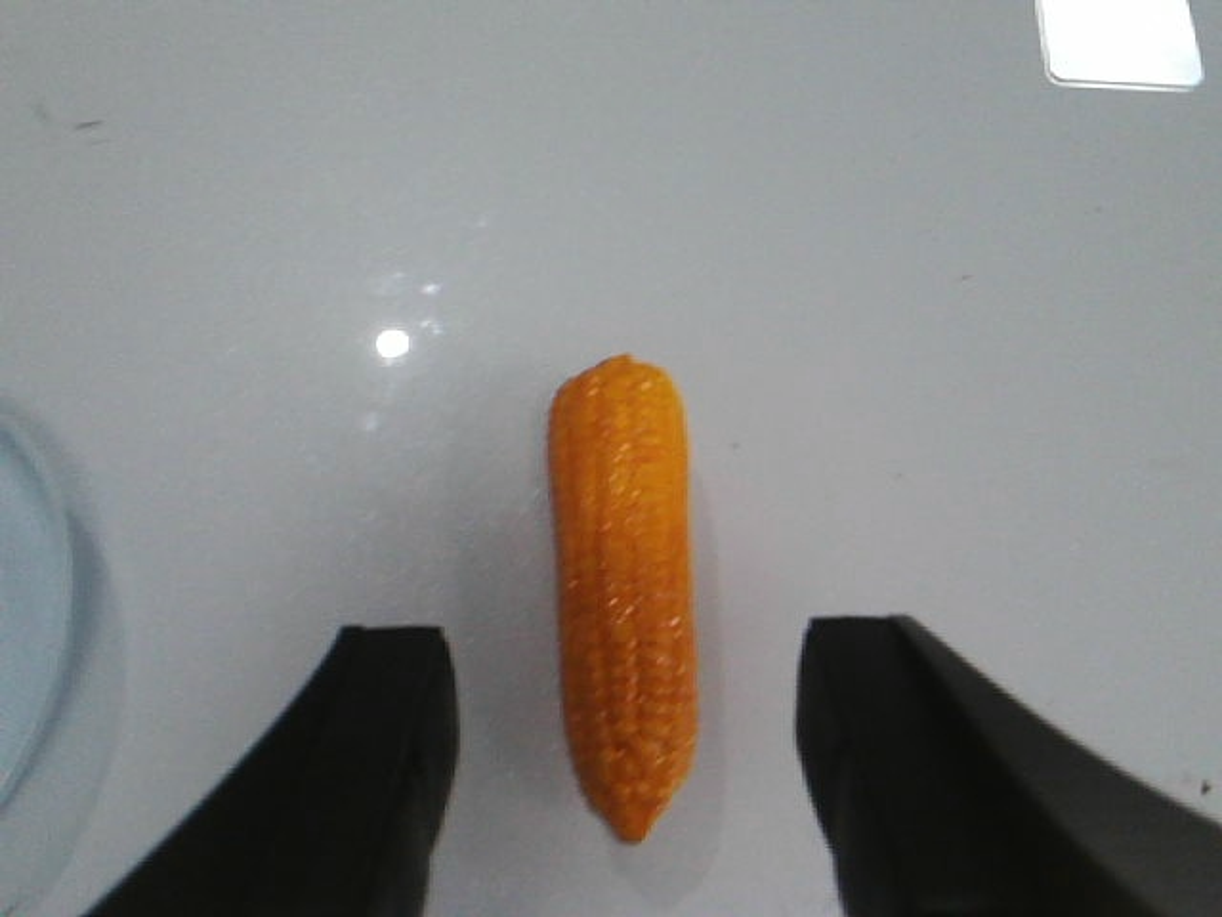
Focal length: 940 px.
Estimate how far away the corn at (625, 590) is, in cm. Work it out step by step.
Physical span ≈ 13.8 cm
Endpoints: (612, 360), (640, 839)
Span in the image = √((640 − 612)² + (839 − 360)²) = 480 px
Distance = focal length × physical span ÷ span in the image = 940 × 13.8 ÷ 480 = 27.0 cm
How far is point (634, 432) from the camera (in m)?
0.28
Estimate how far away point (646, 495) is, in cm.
27.3
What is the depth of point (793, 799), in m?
0.28
